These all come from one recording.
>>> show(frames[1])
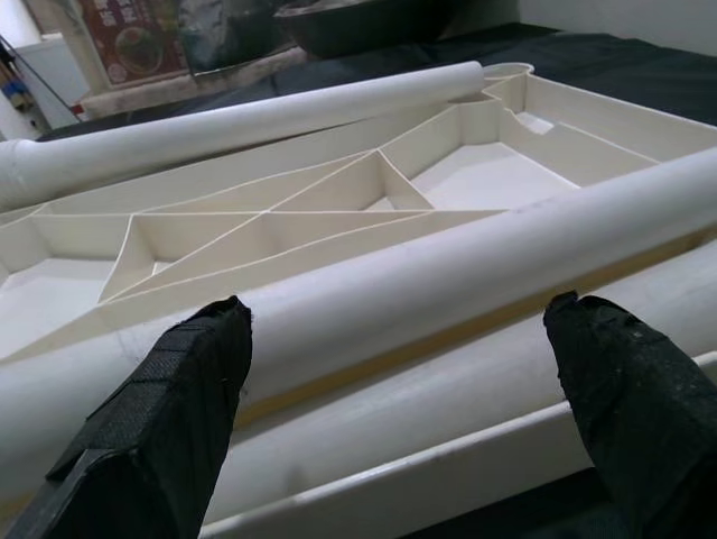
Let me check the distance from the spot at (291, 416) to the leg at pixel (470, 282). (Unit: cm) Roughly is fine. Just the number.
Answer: 6
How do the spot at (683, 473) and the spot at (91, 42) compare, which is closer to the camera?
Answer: spot at (683, 473)
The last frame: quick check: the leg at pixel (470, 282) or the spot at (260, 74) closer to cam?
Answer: leg at pixel (470, 282)
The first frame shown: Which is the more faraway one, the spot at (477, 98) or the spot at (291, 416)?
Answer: spot at (477, 98)
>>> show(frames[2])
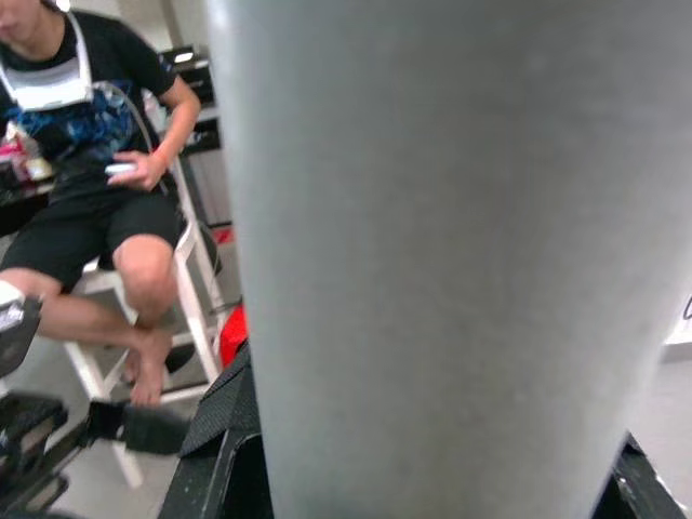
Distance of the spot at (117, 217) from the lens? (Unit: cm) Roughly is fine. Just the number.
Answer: 104
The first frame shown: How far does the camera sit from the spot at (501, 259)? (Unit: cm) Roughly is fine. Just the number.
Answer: 14
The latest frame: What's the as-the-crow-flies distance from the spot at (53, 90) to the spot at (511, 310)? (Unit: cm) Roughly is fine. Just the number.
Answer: 122
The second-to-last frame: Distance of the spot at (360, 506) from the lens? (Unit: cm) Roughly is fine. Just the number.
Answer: 12
